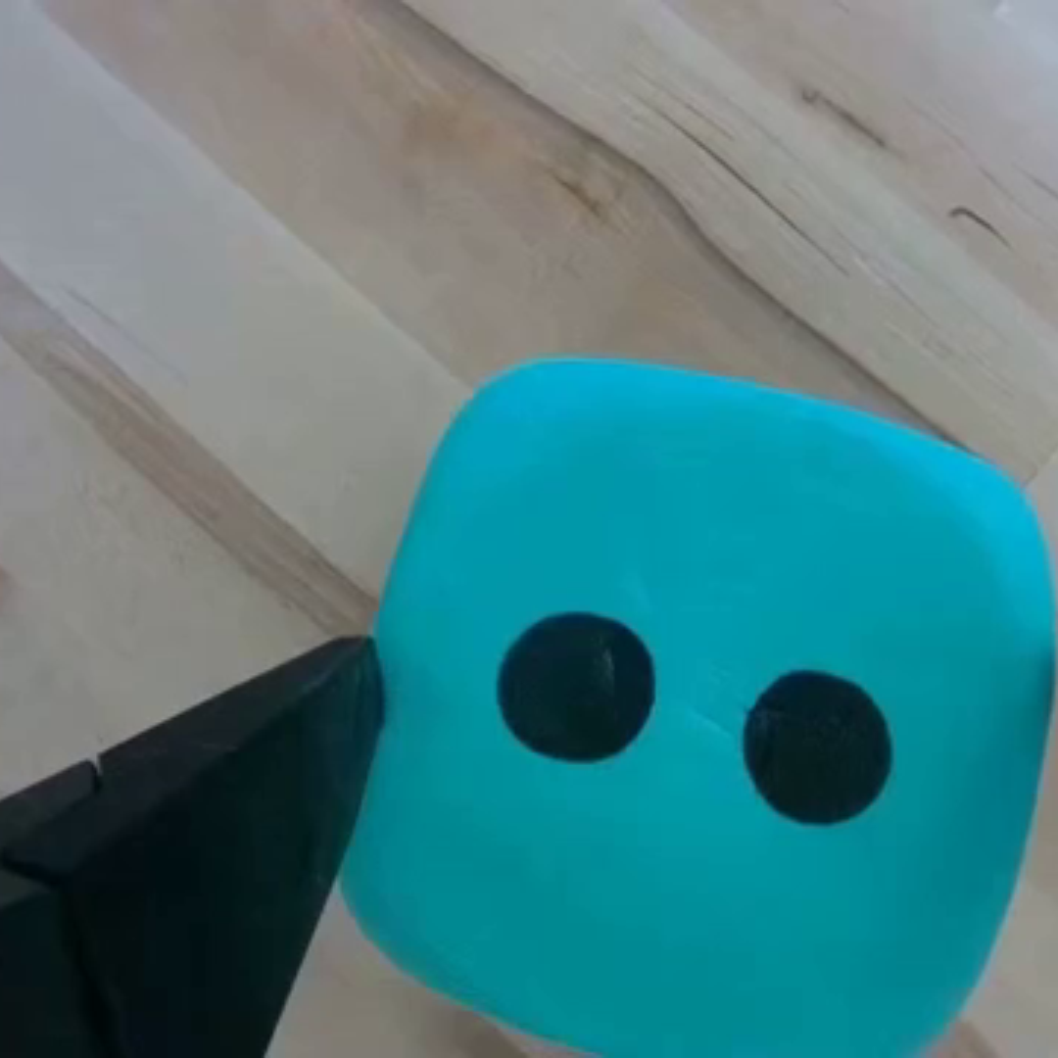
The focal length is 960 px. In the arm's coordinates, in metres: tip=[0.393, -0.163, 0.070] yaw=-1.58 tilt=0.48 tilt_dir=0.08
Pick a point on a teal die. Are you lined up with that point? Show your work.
Teal die: pixel (715, 621)
Spot straight below the gripper: (748, 686)
Gap right in the picture ≈ -0.004 m
Gap up in the picture ≈ 0.008 m
Picture right, in the arm's axes = (cos(yaw), sin(yaw)) = (cos(-1.58), sin(-1.58)) = (-0.009, -1.000)
Picture up, in the arm's axes = (-sin(yaw), cos(yaw)) = (1.000, -0.009)
Move = gap right × picture right + gap up × picture up = -0.004 × (-0.009, -1.000) + 0.008 × (1.000, -0.009) = (0.008, 0.004) m
Target = tip + move = (0.393, -0.163) + (0.008, 0.004) = (0.401, -0.159) m
Distance to move = √(0.008² + 0.004²) = 0.009 m
Lined up (within 0.02 m)? 0.009 < 0.02, so yes
